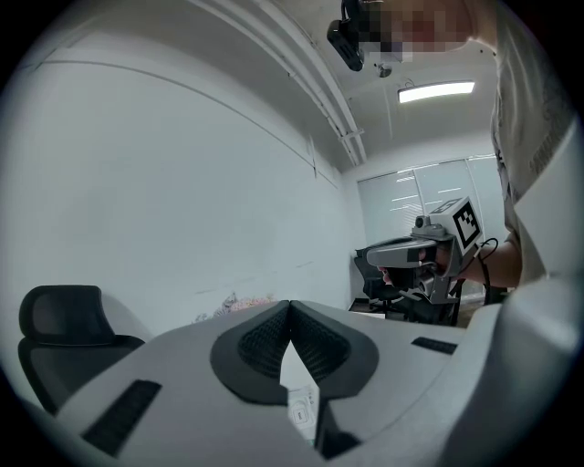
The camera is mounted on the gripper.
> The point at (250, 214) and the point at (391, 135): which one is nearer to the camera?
the point at (250, 214)
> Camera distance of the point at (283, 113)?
~1.19 m
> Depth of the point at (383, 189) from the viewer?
~2.25 m
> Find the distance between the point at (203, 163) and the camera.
~0.55 m
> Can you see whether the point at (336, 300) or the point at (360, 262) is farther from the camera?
the point at (360, 262)
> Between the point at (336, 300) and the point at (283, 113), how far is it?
~2.29 m
